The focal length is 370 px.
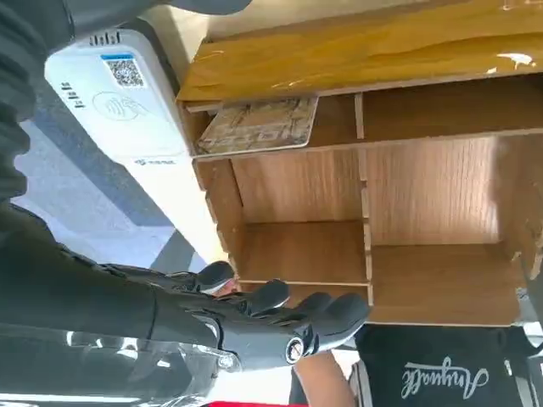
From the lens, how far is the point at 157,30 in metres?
0.254

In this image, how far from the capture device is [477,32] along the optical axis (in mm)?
178

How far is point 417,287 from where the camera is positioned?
272mm

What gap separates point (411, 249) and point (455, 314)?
0.057 meters

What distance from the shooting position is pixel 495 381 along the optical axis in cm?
80.8

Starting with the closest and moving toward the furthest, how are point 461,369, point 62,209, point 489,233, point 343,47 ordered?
point 343,47
point 489,233
point 461,369
point 62,209

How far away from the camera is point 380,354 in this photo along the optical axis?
89.3 cm

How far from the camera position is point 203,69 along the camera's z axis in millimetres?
228

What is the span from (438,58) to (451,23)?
0.091 ft

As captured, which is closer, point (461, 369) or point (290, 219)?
point (290, 219)

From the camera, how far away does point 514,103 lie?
0.193m

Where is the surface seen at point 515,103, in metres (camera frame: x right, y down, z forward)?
(0.129, -0.053, 0.192)

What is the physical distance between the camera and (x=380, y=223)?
0.945ft

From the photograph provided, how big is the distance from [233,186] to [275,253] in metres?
0.063

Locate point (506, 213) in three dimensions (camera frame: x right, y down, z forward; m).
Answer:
(0.167, 0.007, 0.258)

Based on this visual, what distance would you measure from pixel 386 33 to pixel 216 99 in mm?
99

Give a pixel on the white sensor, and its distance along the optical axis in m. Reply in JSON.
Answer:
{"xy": [130, 110], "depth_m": 0.279}

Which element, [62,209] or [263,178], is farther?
[62,209]
